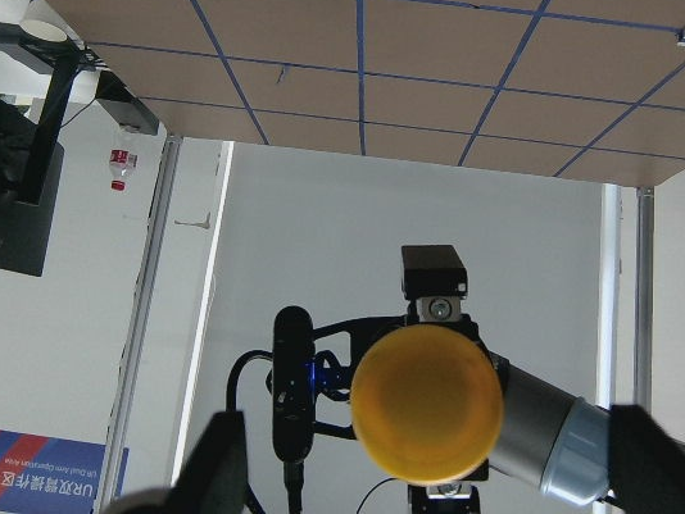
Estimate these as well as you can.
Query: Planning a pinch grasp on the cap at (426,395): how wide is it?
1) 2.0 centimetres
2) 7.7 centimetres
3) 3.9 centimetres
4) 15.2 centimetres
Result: 3) 3.9 centimetres
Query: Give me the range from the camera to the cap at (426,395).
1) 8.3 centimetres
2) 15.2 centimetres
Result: 2) 15.2 centimetres
